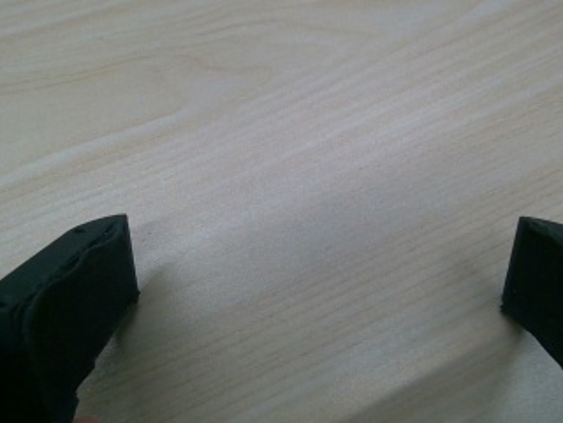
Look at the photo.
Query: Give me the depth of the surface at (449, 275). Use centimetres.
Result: about 10.0 cm
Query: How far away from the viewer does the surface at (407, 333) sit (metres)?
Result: about 0.094 m
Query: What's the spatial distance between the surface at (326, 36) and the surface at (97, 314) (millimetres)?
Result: about 118 mm
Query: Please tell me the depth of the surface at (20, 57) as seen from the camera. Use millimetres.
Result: about 136 mm
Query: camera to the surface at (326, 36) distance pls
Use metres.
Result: about 0.139 m
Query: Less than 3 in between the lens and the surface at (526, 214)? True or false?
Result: false
